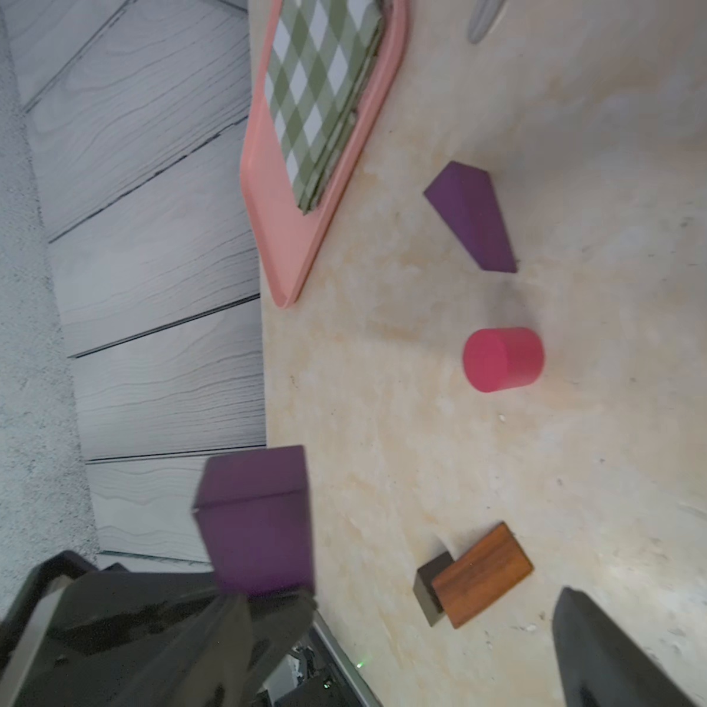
- Is the pink cylinder positioned to the left or right of the gripper in this frame?
= right
- If the end effector travels 19 centimeters straight along where it's pointed, does it stop short of the pink cylinder? (yes/no)
= no
- Estimate the straight-line distance from the gripper tips to the purple block @ (473, 204). Measure in cm. A rough figure will do. Leave out the unit.
= 17
- As the gripper's camera sees it, which way, up or down, to aim at the pink cylinder?
= up
